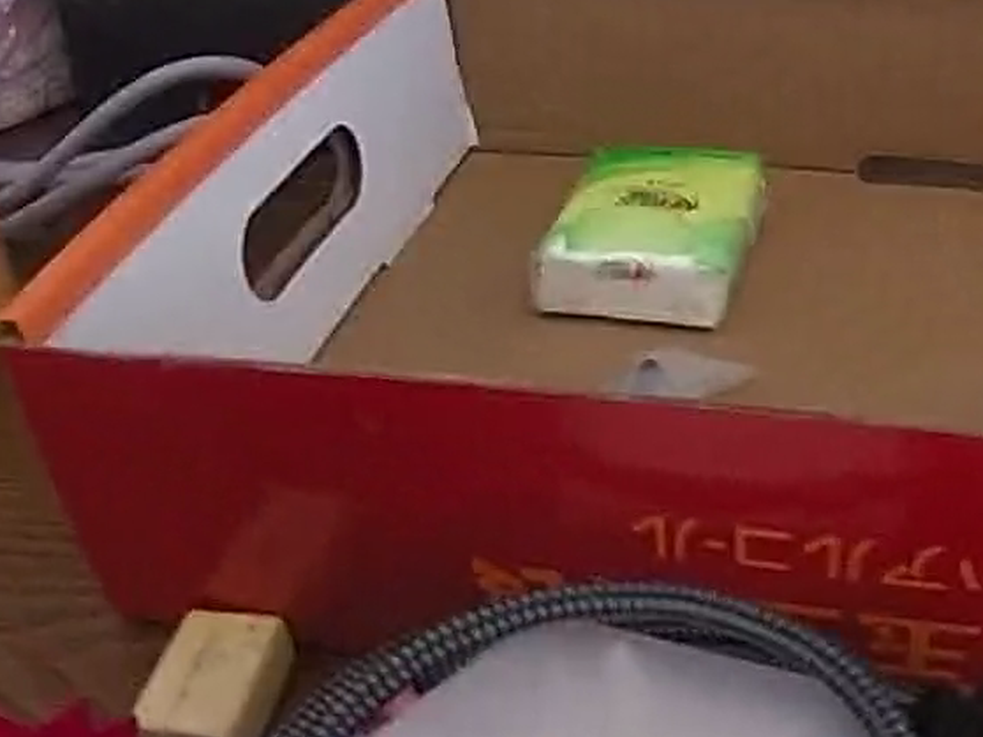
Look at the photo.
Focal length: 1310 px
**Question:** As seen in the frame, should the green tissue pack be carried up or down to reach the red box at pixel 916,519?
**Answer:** Down.

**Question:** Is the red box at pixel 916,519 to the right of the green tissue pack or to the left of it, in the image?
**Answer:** Right.

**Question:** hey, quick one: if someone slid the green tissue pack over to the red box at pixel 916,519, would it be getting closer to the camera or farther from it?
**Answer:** Closer.

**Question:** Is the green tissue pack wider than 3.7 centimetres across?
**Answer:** Yes.

